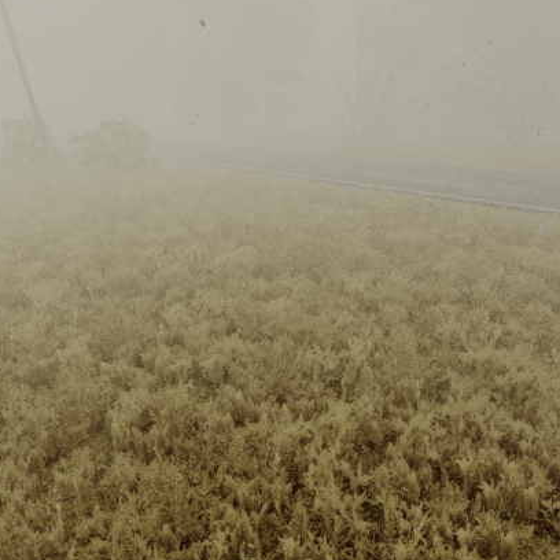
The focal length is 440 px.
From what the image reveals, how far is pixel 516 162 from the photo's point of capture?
22.3 metres

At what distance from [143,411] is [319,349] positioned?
7.65ft

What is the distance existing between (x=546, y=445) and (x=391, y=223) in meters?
7.64

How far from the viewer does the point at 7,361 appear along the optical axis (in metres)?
5.74

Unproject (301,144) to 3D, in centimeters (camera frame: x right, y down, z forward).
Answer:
(143, -986, 3145)

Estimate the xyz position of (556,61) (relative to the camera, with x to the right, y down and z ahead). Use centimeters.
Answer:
(1655, -1335, 2761)

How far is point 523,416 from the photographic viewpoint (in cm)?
507

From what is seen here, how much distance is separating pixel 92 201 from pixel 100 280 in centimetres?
594

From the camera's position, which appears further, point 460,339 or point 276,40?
point 276,40

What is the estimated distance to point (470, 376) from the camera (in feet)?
19.9

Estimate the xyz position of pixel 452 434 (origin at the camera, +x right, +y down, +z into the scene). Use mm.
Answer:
(1830, 1649, 5163)

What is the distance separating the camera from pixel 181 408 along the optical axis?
5091mm

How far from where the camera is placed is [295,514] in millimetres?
3898

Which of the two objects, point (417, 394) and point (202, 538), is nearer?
point (202, 538)

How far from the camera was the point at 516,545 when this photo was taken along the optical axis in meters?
3.94

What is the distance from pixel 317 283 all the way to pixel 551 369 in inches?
161

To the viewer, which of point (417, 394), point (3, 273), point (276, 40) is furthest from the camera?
point (276, 40)

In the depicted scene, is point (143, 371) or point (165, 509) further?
point (143, 371)

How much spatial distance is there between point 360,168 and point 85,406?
59.8 ft

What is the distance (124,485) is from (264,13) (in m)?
34.5

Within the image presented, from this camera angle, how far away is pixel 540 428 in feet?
16.9

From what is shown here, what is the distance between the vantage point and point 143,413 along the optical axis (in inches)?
205

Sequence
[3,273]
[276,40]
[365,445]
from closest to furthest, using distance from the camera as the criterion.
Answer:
[365,445] → [3,273] → [276,40]
